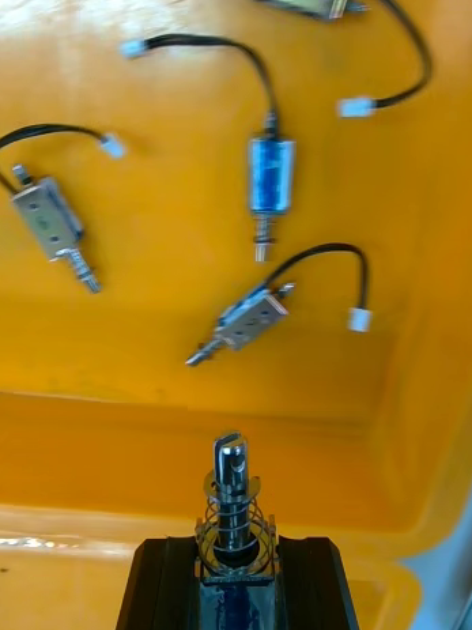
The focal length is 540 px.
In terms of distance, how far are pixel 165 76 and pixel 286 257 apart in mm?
88

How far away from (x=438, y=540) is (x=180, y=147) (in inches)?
7.60

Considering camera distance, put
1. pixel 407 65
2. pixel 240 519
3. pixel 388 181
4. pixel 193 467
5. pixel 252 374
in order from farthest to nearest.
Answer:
pixel 252 374 → pixel 193 467 → pixel 388 181 → pixel 407 65 → pixel 240 519

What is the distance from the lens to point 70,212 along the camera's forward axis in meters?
0.219

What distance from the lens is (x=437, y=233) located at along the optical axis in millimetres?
224

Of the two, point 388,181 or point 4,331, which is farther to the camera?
point 4,331

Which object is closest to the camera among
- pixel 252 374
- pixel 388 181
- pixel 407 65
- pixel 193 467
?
pixel 407 65

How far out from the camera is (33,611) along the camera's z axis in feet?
1.108

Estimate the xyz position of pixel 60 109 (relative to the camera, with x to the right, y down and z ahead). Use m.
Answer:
(-0.068, -0.080, 0.206)

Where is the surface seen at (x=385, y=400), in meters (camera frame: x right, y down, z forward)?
(0.074, 0.042, 0.264)

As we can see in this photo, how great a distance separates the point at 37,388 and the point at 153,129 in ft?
0.455

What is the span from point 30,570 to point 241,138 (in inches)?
10.96

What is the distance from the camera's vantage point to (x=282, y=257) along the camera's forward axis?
235 millimetres

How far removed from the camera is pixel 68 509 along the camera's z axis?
0.700 ft

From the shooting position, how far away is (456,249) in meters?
0.207

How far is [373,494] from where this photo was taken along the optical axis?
0.779 ft

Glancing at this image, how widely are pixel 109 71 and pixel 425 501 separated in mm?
208

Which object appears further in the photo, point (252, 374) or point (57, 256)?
point (252, 374)

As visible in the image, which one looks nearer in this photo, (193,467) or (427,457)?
(427,457)

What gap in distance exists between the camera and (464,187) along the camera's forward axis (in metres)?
0.205

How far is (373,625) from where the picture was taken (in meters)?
0.250

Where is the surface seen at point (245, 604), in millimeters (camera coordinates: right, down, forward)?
(2, 50, 93)

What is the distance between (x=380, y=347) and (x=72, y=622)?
0.870ft
